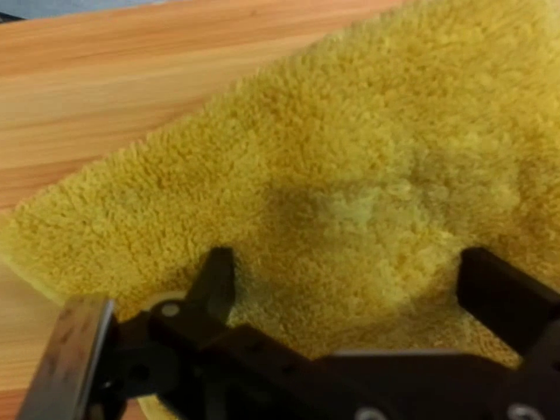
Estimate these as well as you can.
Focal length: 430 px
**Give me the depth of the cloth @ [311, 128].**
137 mm

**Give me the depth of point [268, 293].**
151 mm

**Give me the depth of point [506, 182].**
141 mm

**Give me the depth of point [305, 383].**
77 mm

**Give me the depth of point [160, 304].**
113 mm

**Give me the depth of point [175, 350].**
110 mm

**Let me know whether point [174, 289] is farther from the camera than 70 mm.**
yes

